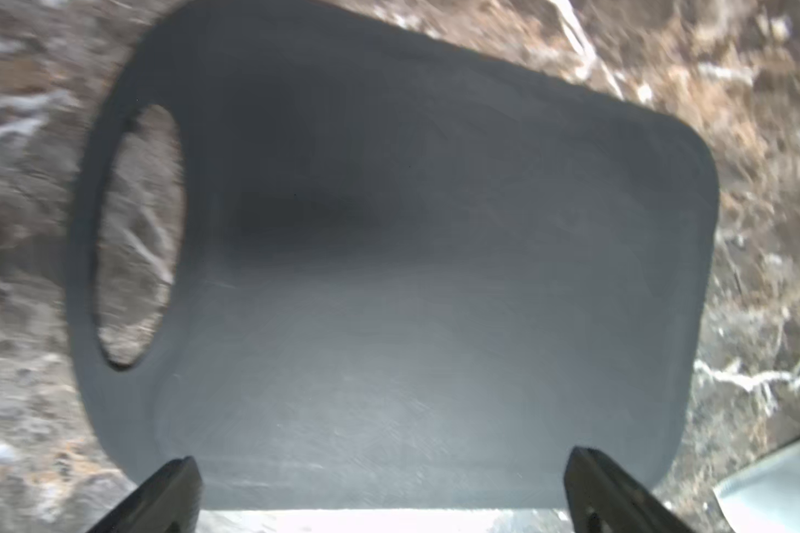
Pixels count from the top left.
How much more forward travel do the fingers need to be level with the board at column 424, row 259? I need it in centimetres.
9.6 cm
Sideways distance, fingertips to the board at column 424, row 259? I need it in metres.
right 0.023 m
